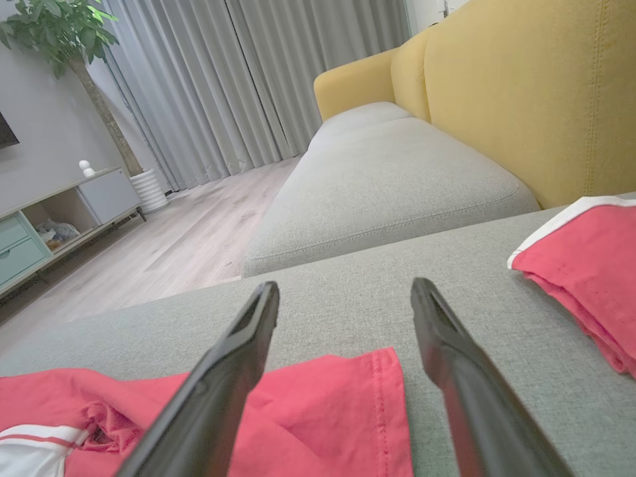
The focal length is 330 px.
<question>how far apart the backrest at <578, 86> and the spot at pixel <274, 21></question>
<answer>3.47 m</answer>
<question>What distance is the backrest at <578, 86> from the camera at?</question>
<answer>0.42 m</answer>
<question>If I'm looking through this camera, how far away is the spot at pixel <163, 103>?</question>
<answer>3.65 m</answer>
<question>If I'm looking through this camera, how far away is the spot at pixel <274, 21>?</question>
<answer>3.26 m</answer>
<question>If I drew a straight line from the spot at pixel <221, 120> to the spot at pixel <0, 74>, how long would it be?</question>
<answer>1.76 m</answer>
